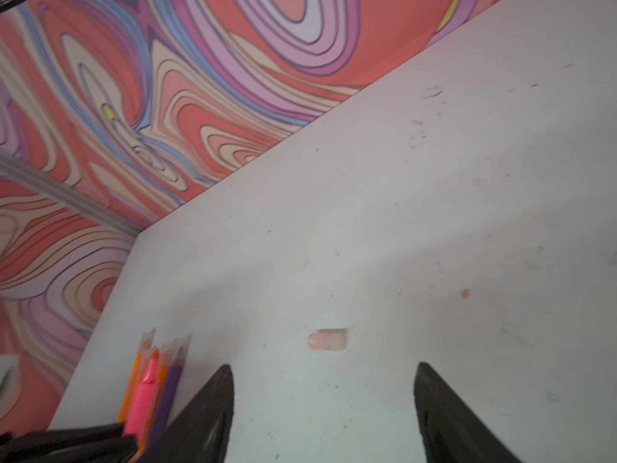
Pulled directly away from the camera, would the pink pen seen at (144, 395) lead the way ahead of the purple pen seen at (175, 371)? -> no
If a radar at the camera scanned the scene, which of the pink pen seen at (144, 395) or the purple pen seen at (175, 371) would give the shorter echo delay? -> the pink pen
